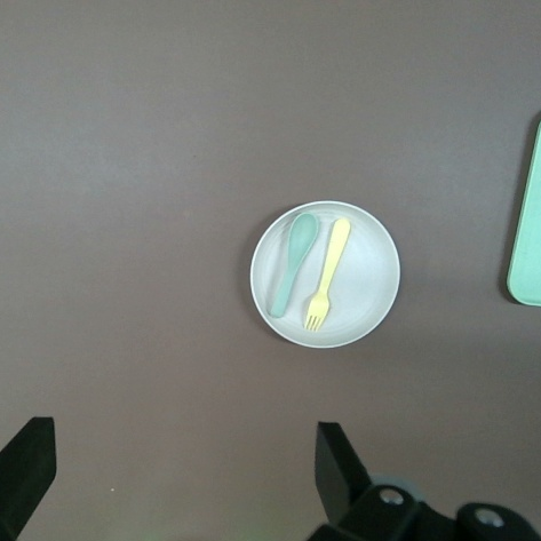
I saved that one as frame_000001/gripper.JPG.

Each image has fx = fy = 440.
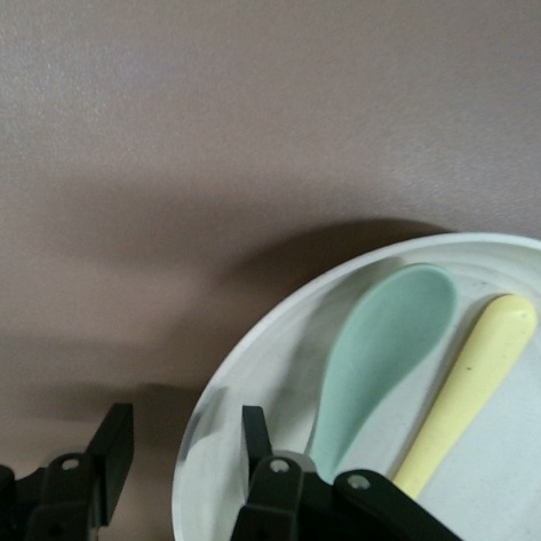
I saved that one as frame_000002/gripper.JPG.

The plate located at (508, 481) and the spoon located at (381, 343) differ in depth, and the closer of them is the spoon.
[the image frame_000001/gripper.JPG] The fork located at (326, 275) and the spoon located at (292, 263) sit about 5.1 centimetres from each other.
